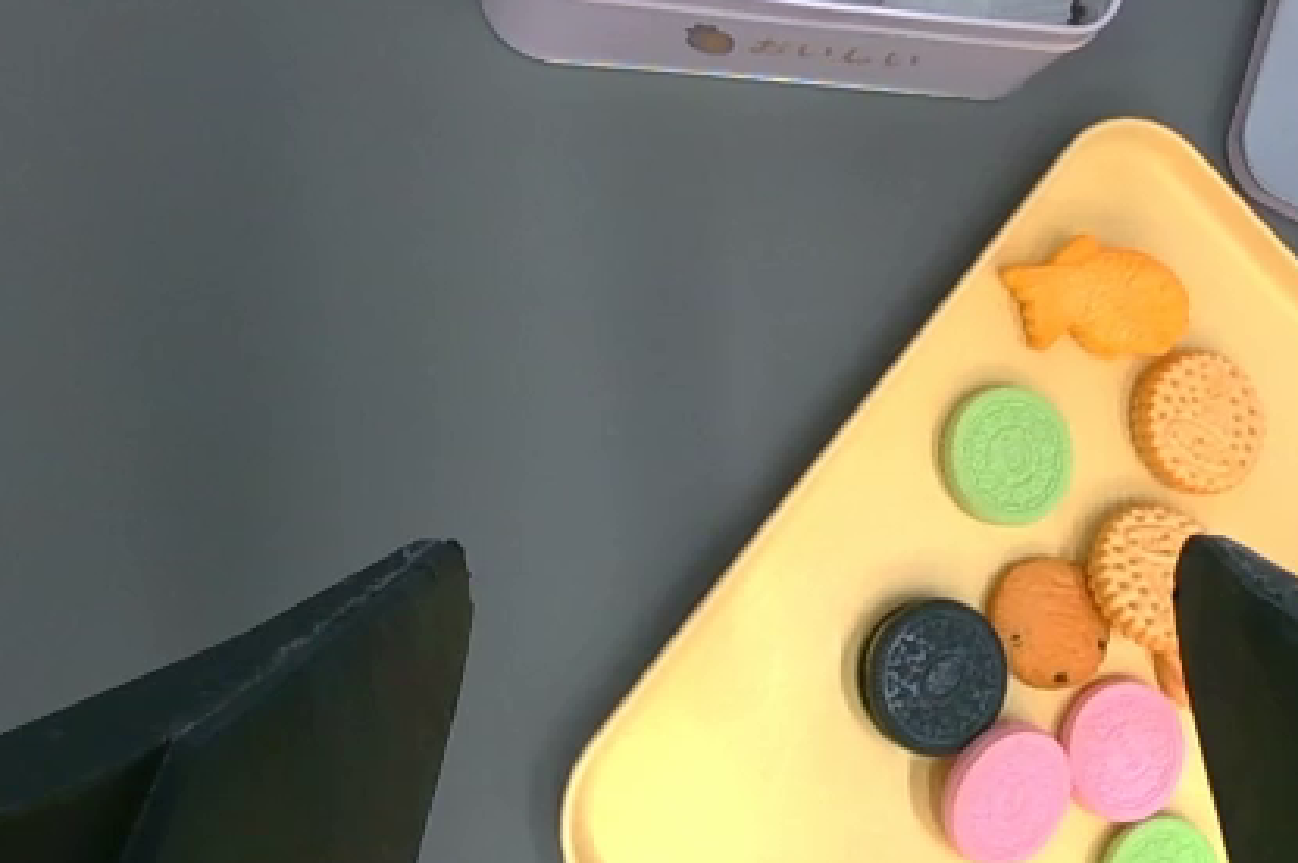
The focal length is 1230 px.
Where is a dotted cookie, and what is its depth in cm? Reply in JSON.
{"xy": [1130, 567], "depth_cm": 38.6}
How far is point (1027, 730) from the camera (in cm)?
36.9
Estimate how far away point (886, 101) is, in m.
0.396
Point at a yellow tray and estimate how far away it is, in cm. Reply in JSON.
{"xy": [755, 839], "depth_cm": 35.2}
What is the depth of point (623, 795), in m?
0.342
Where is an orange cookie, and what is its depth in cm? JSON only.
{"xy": [1049, 620], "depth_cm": 38.5}
